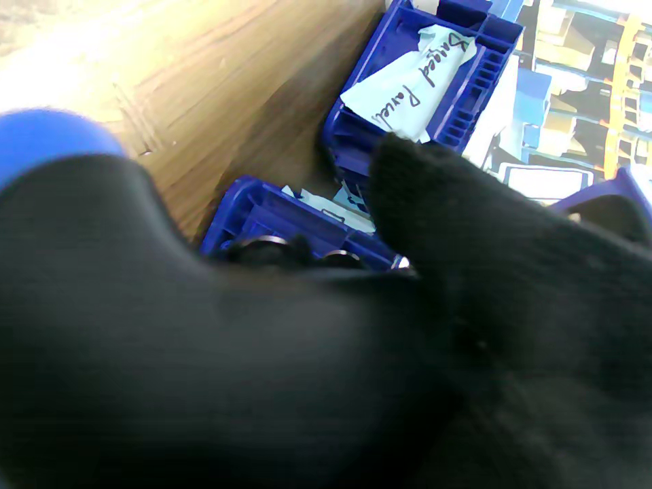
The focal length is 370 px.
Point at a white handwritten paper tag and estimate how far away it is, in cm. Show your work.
Location: (393, 99)
Endpoints: (380, 127), (434, 25)
Span in pixels = √((434 - 380)² + (127 - 25)²) = 115 px
Real span ≈ 12.1 cm
Depth = focal length · real span / span in pixels = 370 · 12.1 / 115 = 38.9 cm
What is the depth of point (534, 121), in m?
0.734
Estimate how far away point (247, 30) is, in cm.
23.2
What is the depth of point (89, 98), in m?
0.162
